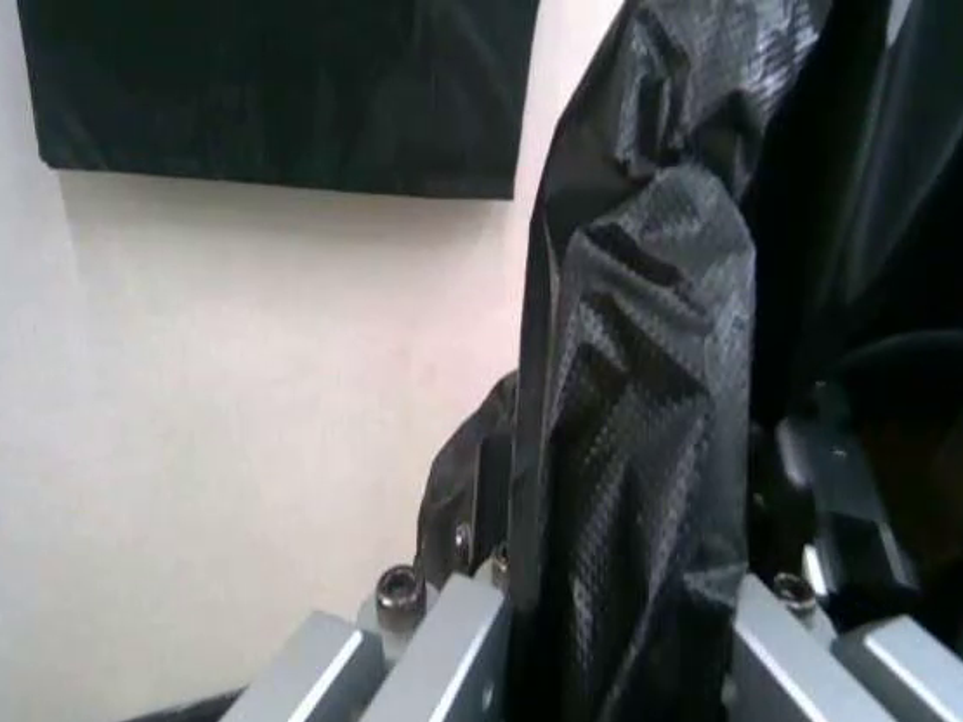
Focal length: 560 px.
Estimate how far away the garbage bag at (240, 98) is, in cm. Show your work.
True span ≈ 30.5 cm
Edge pixels: (33, 98), (523, 98)
Span in pixels = 523 − 33 = 490 px
Distance from the camera = focal length × true span / span in pixels = 560 × 30.5 / 490 = 34.9 cm
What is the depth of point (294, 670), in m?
0.074
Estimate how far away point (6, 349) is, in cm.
36.1
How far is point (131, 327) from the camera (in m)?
0.387
